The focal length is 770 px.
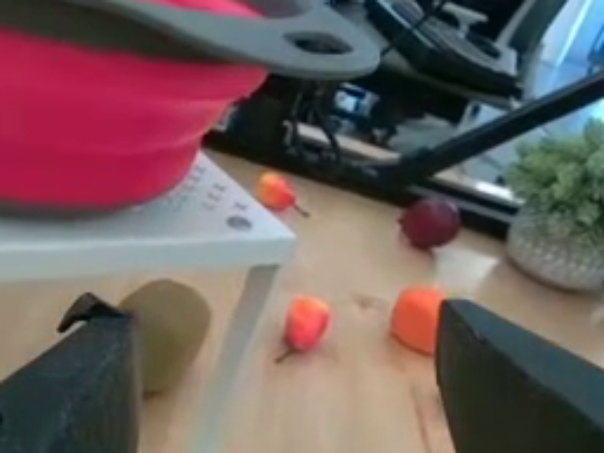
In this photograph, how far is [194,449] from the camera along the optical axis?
34.2 cm

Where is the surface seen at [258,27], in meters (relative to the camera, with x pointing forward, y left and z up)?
(0.197, 0.012, 0.052)

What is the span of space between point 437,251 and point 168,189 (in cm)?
47.6

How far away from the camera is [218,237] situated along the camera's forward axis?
0.268m

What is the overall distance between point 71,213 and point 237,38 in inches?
3.43

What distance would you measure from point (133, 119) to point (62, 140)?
0.068 ft

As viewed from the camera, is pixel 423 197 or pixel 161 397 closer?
pixel 161 397

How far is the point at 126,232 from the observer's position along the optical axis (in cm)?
24.5

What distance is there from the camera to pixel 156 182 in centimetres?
24.5

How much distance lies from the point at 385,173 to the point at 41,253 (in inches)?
22.87

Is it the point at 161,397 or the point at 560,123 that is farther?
the point at 560,123

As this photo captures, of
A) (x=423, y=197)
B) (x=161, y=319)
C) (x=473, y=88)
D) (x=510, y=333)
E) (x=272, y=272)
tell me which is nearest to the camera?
(x=510, y=333)

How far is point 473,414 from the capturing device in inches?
3.82

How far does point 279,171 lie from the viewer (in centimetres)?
75.7

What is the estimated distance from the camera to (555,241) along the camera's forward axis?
680 millimetres

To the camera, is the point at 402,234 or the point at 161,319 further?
the point at 402,234

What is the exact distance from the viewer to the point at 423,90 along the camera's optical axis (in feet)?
3.743

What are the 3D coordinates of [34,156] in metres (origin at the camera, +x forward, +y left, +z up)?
(0.207, 0.075, 0.019)

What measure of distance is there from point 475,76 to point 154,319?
0.835 meters

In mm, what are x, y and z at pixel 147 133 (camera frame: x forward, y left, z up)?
(215, 45, 27)

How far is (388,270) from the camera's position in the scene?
0.632 m

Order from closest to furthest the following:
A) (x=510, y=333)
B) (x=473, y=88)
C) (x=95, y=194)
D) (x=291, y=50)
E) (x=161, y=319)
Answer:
(x=510, y=333), (x=291, y=50), (x=95, y=194), (x=161, y=319), (x=473, y=88)

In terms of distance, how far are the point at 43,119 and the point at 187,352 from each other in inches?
8.42
